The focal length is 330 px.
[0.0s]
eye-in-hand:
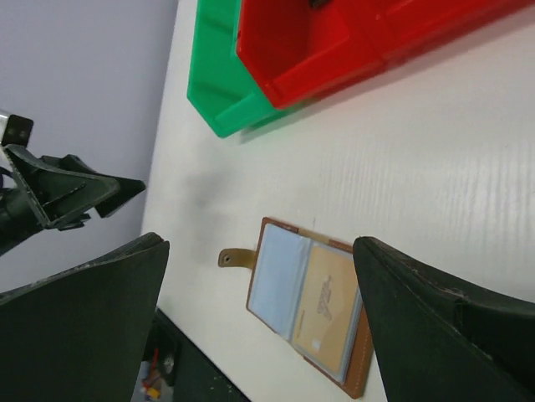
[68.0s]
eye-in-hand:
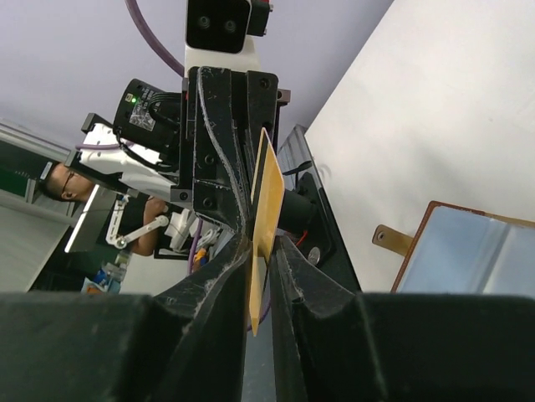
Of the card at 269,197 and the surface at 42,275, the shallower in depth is the card at 269,197.
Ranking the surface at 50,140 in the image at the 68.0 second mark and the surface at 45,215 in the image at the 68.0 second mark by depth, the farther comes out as the surface at 45,215 in the image at the 68.0 second mark.
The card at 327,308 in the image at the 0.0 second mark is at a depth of 259 mm.
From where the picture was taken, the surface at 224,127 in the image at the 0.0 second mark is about 389 mm away.
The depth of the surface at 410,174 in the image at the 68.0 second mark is 363 mm.
